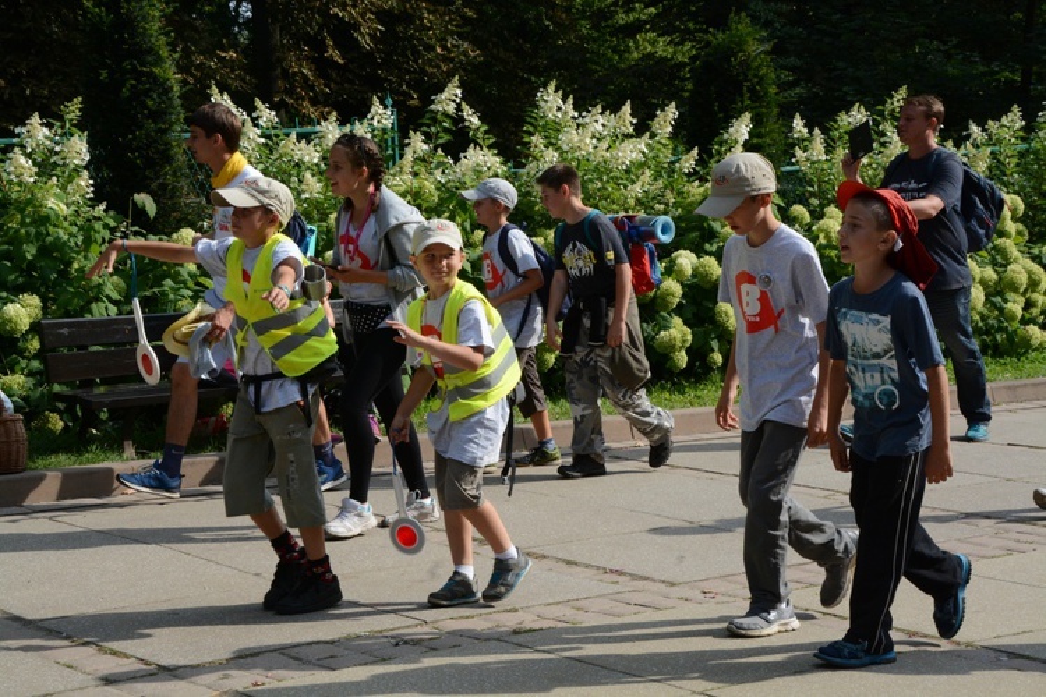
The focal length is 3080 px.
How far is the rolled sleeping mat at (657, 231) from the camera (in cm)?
1876.4
